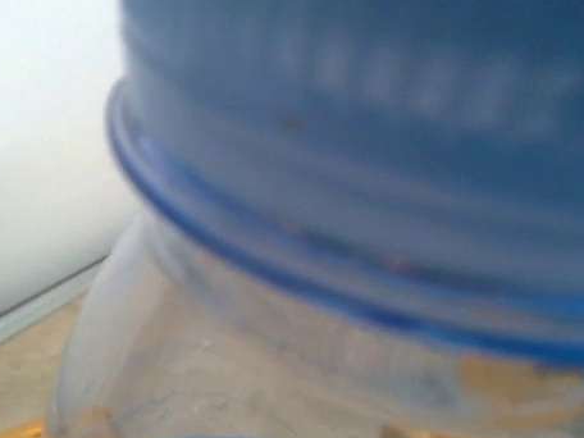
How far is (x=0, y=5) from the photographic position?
0.540m

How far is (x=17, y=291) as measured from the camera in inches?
28.73

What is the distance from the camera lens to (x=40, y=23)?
0.591 meters

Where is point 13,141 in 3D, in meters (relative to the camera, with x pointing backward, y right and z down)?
(-0.622, -0.364, -0.102)

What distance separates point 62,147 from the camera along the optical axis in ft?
2.283

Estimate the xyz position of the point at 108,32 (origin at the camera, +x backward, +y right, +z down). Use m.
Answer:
(-0.684, -0.257, -0.261)

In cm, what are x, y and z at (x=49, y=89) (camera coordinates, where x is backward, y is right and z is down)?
(-63.8, -32.1, -17.3)

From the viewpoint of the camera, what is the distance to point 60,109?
0.667 metres

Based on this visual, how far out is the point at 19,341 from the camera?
0.627m

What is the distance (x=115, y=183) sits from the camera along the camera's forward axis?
823 mm

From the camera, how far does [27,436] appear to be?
7.3 centimetres

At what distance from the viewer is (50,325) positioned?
65.9 cm

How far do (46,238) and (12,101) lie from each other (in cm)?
23.0
